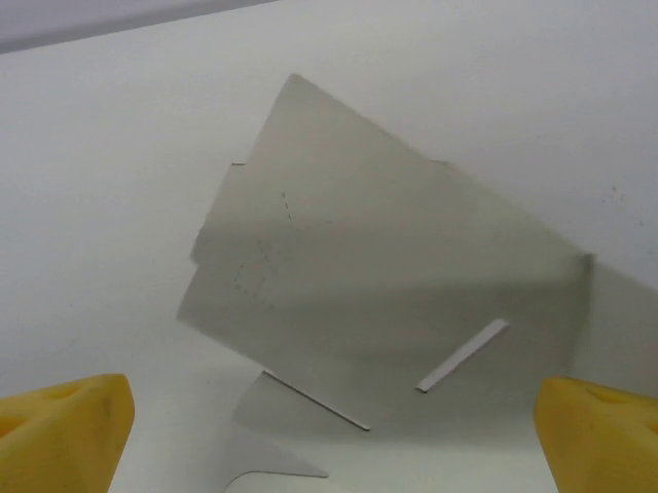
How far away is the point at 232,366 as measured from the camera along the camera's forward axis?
0.882 feet

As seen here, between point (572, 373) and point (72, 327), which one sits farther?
point (72, 327)

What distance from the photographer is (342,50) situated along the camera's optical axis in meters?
0.364

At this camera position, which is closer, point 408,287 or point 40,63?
point 408,287

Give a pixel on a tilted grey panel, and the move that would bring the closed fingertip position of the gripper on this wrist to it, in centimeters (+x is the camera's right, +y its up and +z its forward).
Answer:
(381, 257), offset (3.8, 2.7, 19.2)

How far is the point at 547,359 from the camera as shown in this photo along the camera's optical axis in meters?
0.251

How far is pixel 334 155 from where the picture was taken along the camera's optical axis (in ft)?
1.055

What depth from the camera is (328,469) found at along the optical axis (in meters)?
0.241

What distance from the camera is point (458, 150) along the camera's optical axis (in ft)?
1.031

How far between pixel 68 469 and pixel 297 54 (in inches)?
14.37

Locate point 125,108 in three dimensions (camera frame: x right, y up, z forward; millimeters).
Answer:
(-182, 126, 364)

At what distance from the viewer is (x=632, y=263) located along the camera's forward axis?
0.883 feet

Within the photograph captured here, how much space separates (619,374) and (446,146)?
193 millimetres

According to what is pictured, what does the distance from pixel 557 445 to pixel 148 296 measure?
10.83 inches

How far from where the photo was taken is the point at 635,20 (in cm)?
34.5

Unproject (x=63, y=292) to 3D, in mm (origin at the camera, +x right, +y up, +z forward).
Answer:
(-198, -34, 301)

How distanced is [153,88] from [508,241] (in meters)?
0.332

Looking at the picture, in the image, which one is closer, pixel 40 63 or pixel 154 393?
pixel 154 393
